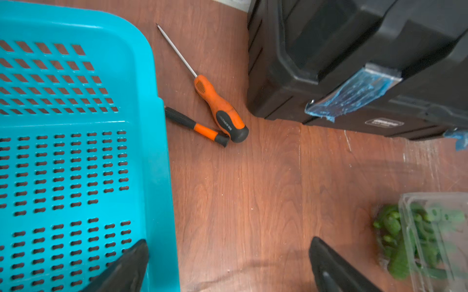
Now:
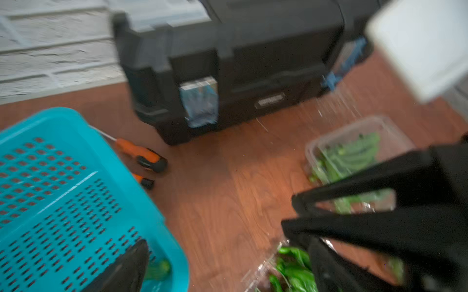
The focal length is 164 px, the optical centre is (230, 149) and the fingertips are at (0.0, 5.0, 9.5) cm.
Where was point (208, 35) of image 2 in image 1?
out of view
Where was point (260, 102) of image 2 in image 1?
[377, 119]
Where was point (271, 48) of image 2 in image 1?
out of view
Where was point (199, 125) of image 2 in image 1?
[314, 115]
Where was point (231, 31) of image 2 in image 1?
out of view
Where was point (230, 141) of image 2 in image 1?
[312, 141]
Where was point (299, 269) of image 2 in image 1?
out of view
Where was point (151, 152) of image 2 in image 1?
[236, 114]
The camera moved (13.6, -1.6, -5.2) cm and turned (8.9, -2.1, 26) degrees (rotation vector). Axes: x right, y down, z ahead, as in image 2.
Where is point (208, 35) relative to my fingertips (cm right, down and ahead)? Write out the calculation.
In image 1: out of view, so can't triangulate
Estimated depth ≈ 17.4 cm
Right of the camera ≈ -2.3 cm
Down from the camera ≈ -11.4 cm
From the fingertips = (right, down, depth) - fingertips = (-2.3, -11.4, 17.4) - (0.0, 5.0, 9.5) = (-2.3, -16.4, 7.9) cm
Between the fingers? no
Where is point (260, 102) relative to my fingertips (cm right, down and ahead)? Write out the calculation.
In image 1: (377, 119)
Lens distortion: small
Corrected for the turn = (377, 119) rotated by (-8.9, 2.1, -26) degrees = (358, 82)
Disparity in x = 358 - 260 = 98 px
Pixels from centre = 358 - 230 = 128 px
Depth = (focal length × move right - pixels from centre × move ahead) / disparity = (164 × 13.6 - 128 × (-5.2)) / 98 = (2230.4 - (-665.6)) / 98 = 2896 / 98 = 29.6 cm
Right of the camera ≈ 5.4 cm
Down from the camera ≈ -8.0 cm
From the fingertips = (right, down, depth) - fingertips = (5.4, -8.0, 29.6) - (0.0, 5.0, 9.5) = (5.4, -13.0, 20.1) cm
Between the fingers? no
